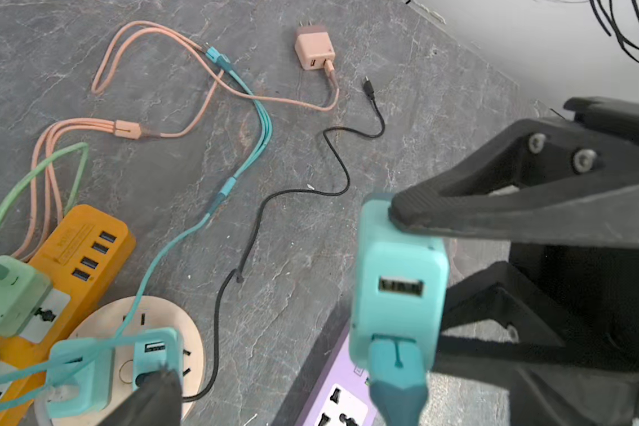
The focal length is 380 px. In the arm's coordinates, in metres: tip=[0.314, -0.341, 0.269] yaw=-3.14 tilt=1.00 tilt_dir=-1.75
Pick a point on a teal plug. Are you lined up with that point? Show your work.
Teal plug: pixel (396, 290)
Where the gripper would land if lowered vertically: (258, 395)
Error right in the image ≈ 0.016 m
Error up in the image ≈ 0.023 m
Image right, in the arm's axes = (cos(yaw), sin(yaw)) = (cos(-3.14), sin(-3.14)) = (-1.000, -0.002)
Image up, in the arm's axes = (-sin(yaw), cos(yaw)) = (0.002, -1.000)
Move = error right × image right + error up × image up = 0.016 × (-1.000, -0.002) + 0.023 × (0.002, -1.000) = (-0.016, -0.023) m
New position = tip + move = (0.314, -0.341) + (-0.016, -0.023) = (0.298, -0.364) m
Length of the move = √((-0.016)² + (-0.023)²) = 0.028 m
Lined up (within 0.02 m)? 0.028 ≥ 0.02, so no
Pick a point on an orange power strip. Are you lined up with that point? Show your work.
Orange power strip: pixel (89, 249)
Where the gripper would land if lowered vertically: (258, 395)
Error right in the image ≈ -0.144 m
Error up in the image ≈ 0.095 m
Image right, in the arm's axes = (cos(yaw), sin(yaw)) = (cos(-3.14), sin(-3.14)) = (-1.000, -0.002)
Image up, in the arm's axes = (-sin(yaw), cos(yaw)) = (0.002, -1.000)
Move = error right × image right + error up × image up = -0.144 × (-1.000, -0.002) + 0.095 × (0.002, -1.000) = (0.144, -0.095) m
New position = tip + move = (0.314, -0.341) + (0.144, -0.095) = (0.458, -0.436) m
Length of the move = √(0.144² + (-0.095)²) = 0.173 m
Lined up (within 0.02 m)? 0.173 ≥ 0.02, so no
